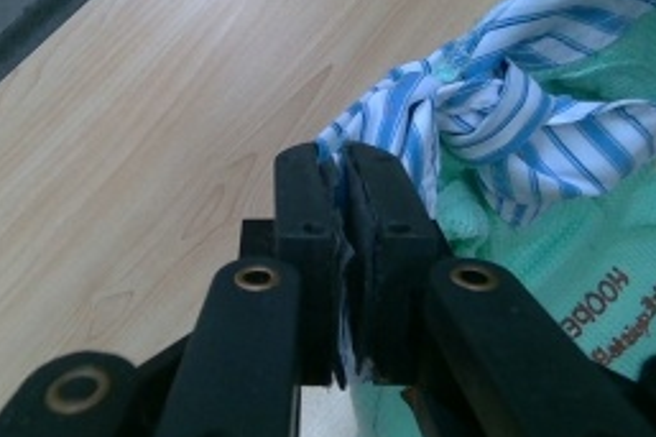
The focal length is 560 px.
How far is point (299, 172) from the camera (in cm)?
9.5
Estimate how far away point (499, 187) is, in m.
0.125
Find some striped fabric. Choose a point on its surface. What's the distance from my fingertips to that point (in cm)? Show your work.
Where the fingertips would meet: pixel (323, 195), depth ≈ 11.4 cm
Striped fabric: pixel (552, 149), depth ≈ 11.8 cm
Ahead = object depth - fingertip depth = 11.8 - 11.4 = 0.4 cm
Right of the fingertips ≈ 5.0 cm
Down from the fingertips ≈ -0.9 cm
Total distance = sqrt(ahead^2 + right^2 + down^2) = sqrt(0.4^2 + 5.0^2 + (-0.9)^2) = 5.1 cm
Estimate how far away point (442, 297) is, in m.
0.066
